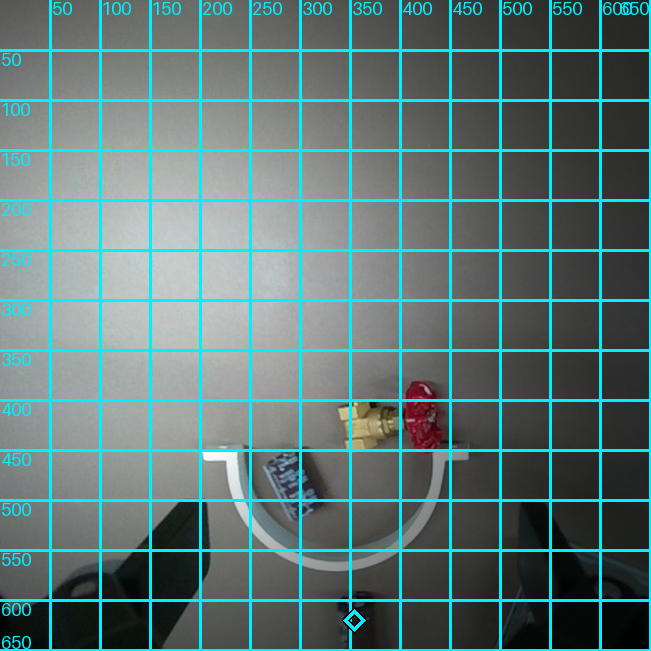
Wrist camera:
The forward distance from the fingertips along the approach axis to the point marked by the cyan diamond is 209 mm.
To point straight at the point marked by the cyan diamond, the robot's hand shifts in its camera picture down.
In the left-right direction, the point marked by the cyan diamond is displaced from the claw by 21 mm to the left.
